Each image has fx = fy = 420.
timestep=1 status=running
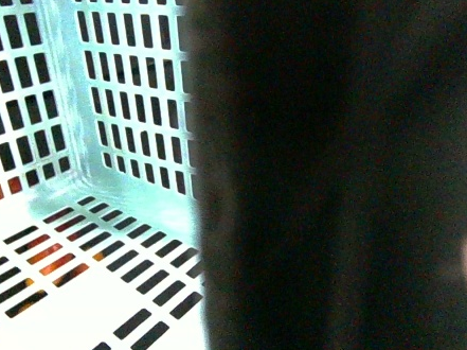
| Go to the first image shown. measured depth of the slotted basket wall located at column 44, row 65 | 31.1 cm. |
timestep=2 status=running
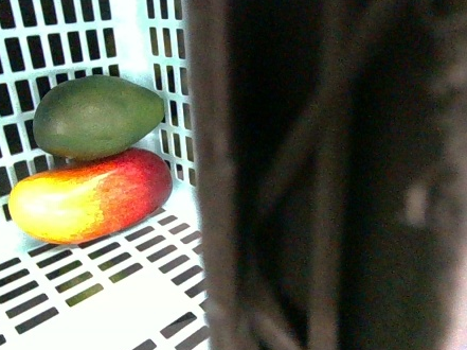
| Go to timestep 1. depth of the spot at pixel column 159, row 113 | 32.0 cm. |
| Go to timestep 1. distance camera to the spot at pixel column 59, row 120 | 33.7 cm. |
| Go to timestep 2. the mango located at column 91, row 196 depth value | 28.9 cm. |
